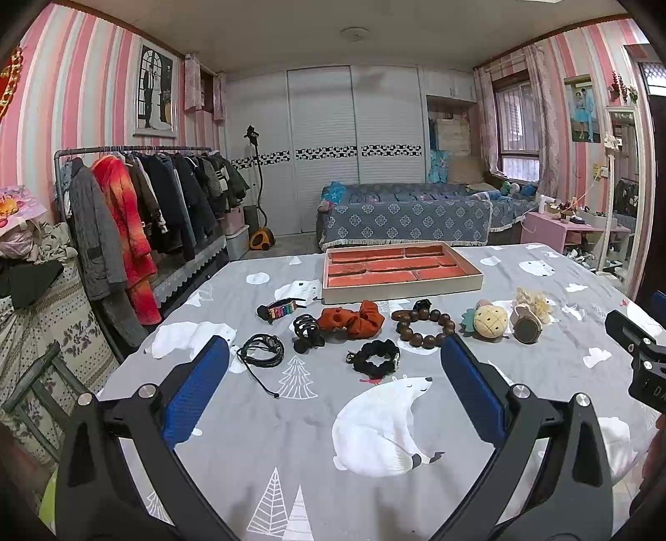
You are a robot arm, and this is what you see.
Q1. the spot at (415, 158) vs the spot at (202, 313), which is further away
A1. the spot at (415, 158)

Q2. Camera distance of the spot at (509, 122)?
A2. 2.6 meters

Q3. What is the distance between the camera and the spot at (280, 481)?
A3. 0.2 meters

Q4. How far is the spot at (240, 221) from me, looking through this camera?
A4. 3.2 meters

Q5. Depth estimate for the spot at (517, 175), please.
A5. 2.8 meters

